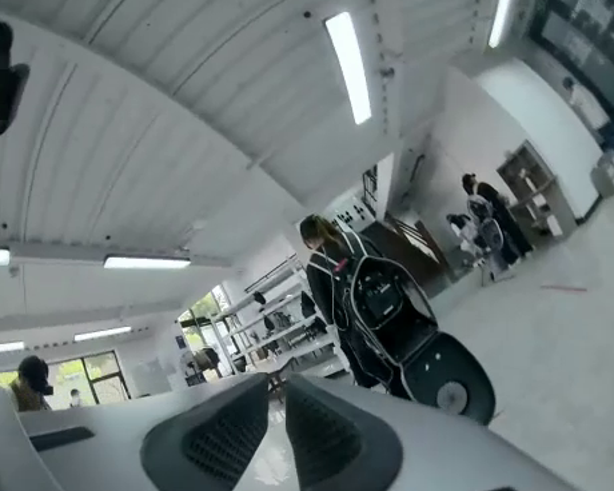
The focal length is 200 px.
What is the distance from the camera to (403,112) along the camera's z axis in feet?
10.469

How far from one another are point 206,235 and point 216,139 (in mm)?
1792

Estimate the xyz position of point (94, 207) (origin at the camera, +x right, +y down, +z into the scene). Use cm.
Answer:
(-213.9, -48.4, 139.6)

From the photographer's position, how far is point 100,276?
2052 millimetres

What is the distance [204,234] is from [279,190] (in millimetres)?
1380

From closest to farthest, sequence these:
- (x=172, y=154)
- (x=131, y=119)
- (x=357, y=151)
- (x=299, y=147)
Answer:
(x=131, y=119) < (x=172, y=154) < (x=299, y=147) < (x=357, y=151)

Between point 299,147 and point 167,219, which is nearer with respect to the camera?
point 167,219

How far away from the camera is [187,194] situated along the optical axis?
216.5 centimetres

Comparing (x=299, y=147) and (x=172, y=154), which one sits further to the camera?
(x=299, y=147)

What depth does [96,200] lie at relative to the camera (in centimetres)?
137.8

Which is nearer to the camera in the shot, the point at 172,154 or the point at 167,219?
the point at 172,154

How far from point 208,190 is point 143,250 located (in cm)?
133.2

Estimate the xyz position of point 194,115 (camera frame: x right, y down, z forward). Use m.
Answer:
(-0.861, -1.086, 1.350)

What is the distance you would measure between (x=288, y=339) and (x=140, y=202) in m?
3.381

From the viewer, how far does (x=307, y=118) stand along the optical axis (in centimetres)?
234.8

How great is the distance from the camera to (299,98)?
80.38 inches

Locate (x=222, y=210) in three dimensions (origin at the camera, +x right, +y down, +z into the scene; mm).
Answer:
(-1224, -544, 2780)

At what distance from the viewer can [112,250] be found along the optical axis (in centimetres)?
192.6

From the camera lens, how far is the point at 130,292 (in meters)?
2.806

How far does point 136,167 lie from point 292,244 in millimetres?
2716

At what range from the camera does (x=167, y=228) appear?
237.6cm

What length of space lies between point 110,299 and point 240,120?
146.25 inches

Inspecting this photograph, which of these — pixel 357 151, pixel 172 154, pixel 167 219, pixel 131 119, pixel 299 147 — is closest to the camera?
pixel 131 119
